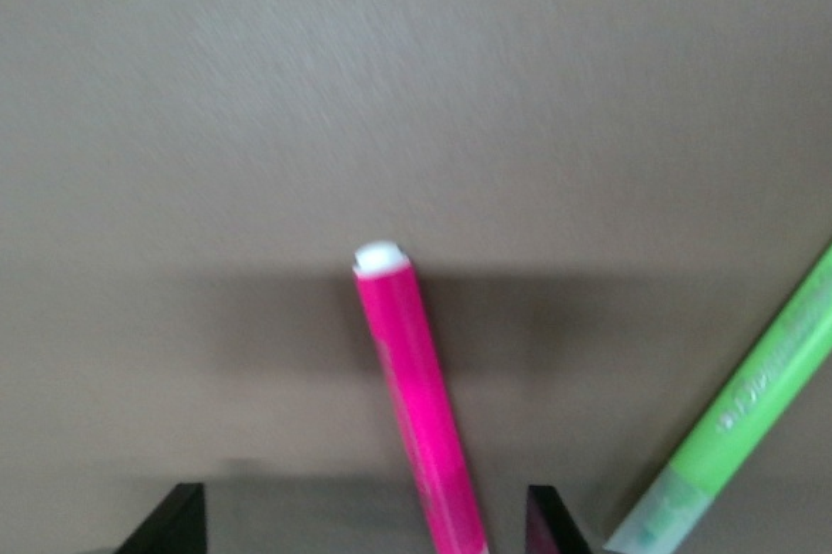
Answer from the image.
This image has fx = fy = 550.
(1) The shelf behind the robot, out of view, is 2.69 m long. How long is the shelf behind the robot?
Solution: 2.69 m
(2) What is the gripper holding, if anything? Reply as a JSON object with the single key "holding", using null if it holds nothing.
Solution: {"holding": null}
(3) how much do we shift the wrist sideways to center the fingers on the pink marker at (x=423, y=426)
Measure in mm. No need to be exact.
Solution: Approximately 16 millimetres to the right.
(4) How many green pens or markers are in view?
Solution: Just one
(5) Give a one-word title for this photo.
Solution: Markers
